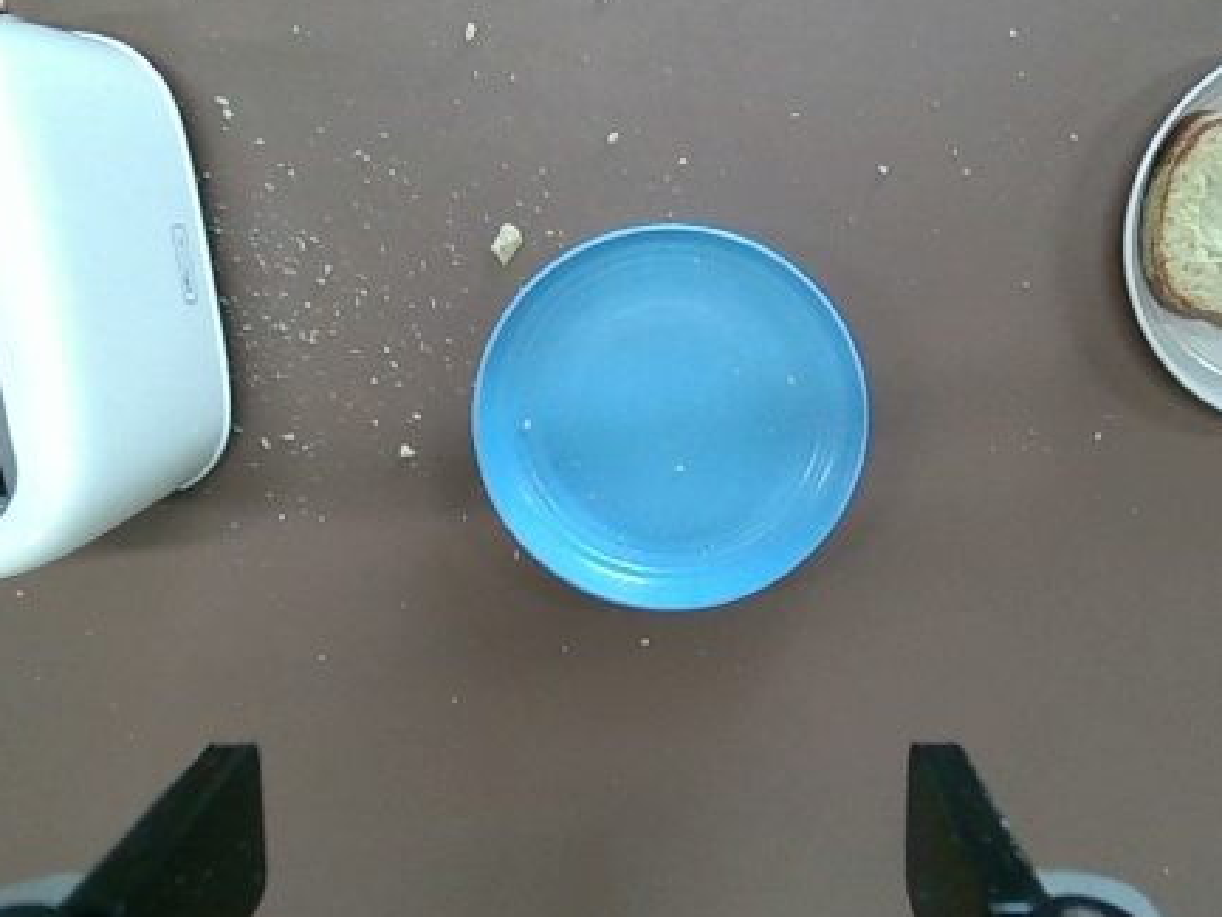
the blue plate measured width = 20 centimeters.
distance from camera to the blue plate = 57 centimeters.
